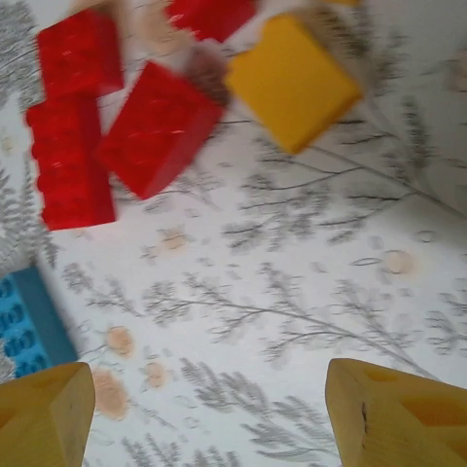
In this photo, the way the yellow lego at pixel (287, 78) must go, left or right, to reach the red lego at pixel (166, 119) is left.
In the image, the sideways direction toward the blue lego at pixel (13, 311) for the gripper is left.
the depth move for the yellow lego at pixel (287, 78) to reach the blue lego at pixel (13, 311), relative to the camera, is farther
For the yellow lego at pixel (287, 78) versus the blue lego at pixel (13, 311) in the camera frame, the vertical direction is up.
